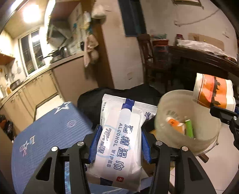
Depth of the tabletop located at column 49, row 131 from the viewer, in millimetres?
about 320 mm
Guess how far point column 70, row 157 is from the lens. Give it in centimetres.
about 5.4 cm
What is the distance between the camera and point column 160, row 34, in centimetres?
about 119.5 cm
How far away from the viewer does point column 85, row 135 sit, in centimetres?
about 29.2 cm
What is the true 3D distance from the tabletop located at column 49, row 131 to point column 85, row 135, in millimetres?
about 208 mm
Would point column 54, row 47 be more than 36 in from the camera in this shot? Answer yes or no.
yes
